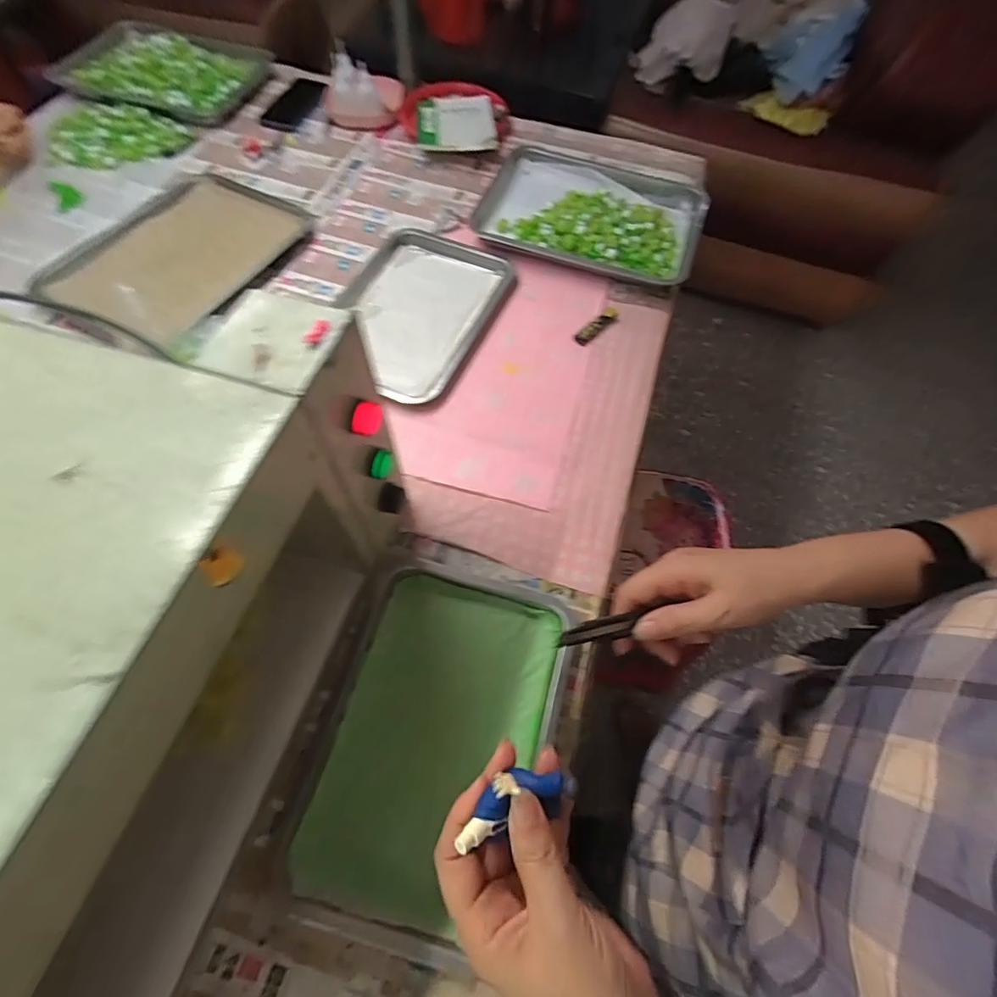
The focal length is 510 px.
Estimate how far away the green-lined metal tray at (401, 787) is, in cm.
48.4
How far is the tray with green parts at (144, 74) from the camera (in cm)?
97.7
